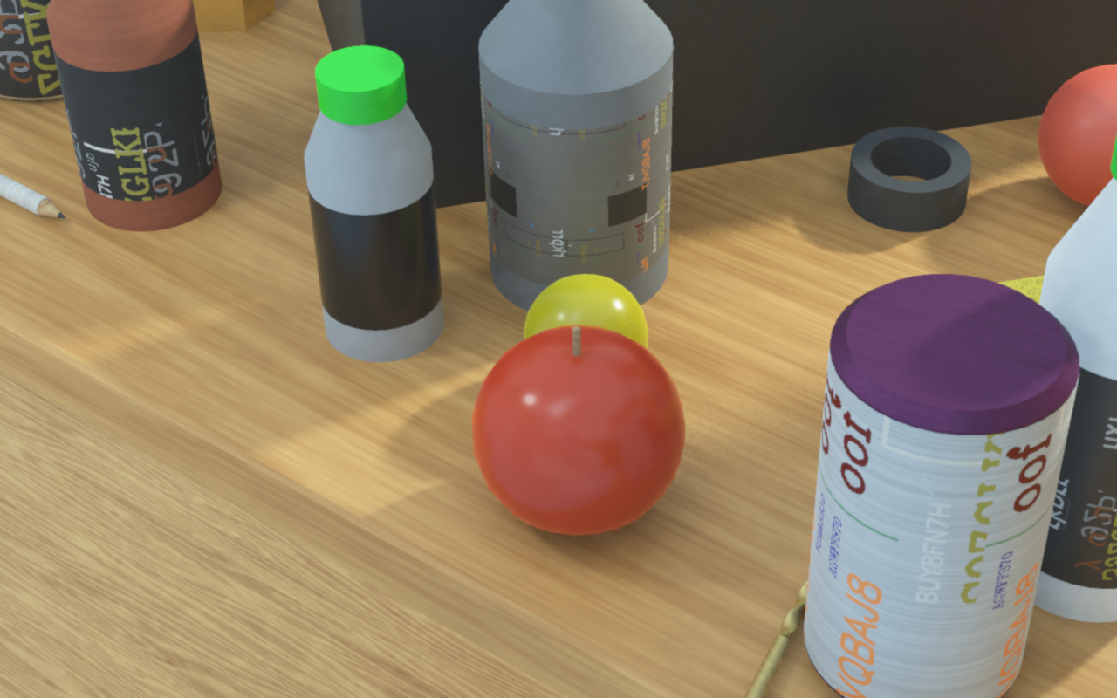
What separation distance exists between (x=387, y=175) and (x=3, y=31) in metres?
0.256

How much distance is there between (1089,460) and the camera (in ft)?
1.816

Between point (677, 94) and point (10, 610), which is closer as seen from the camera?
point (677, 94)

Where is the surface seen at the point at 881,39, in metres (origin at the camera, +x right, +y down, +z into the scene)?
(0.131, -0.126, 0.774)

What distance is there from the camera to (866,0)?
76.1 cm

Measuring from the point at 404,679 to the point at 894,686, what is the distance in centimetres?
106.4

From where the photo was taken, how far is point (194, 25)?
735 millimetres

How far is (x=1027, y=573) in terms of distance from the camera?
532 millimetres

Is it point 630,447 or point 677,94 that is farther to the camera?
point 677,94

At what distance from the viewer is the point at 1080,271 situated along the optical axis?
20.84 inches

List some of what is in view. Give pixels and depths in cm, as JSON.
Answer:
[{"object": "can", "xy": [935, 487], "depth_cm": 49.9}]

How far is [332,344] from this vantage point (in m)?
0.705

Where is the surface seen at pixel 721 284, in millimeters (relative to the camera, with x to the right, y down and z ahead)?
(62, -25, 730)

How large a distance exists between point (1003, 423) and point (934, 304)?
0.156 ft

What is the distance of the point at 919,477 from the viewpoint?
1.636ft

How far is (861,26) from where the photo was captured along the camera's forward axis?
2.519ft

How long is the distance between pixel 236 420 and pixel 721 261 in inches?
7.81
